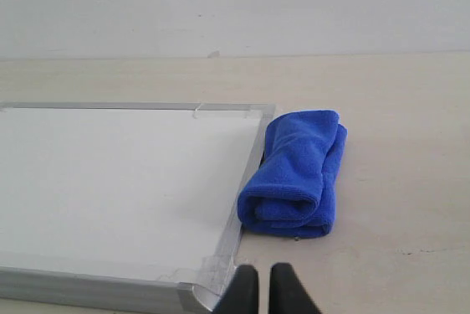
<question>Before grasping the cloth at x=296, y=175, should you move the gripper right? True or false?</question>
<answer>True.</answer>
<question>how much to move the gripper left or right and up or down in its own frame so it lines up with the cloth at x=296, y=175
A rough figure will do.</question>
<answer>Right by 0.03m; down by 0.04m.</answer>
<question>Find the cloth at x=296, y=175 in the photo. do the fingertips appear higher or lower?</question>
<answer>Lower.</answer>
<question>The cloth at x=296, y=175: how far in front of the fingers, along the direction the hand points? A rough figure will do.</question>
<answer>About 0.22m.</answer>
